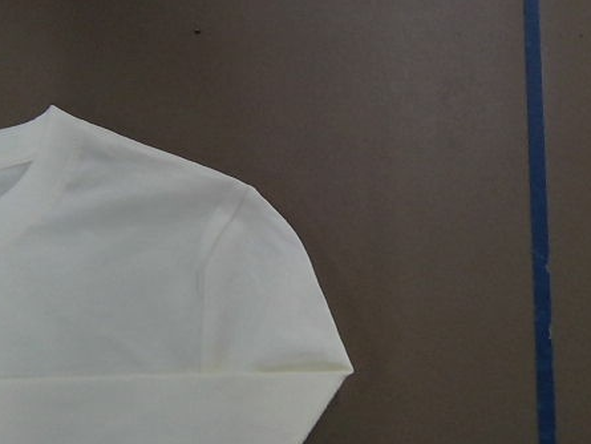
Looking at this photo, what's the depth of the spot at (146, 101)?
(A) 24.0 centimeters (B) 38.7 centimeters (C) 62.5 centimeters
(B)
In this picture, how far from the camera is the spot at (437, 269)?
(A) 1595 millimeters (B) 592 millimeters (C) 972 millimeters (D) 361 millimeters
(D)
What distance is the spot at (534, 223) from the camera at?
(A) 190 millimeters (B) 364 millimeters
(B)
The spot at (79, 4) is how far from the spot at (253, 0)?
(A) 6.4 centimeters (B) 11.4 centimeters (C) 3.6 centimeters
(B)
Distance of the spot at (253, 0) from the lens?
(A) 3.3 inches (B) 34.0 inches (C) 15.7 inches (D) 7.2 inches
(C)
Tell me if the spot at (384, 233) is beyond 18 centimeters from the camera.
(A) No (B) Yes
(B)
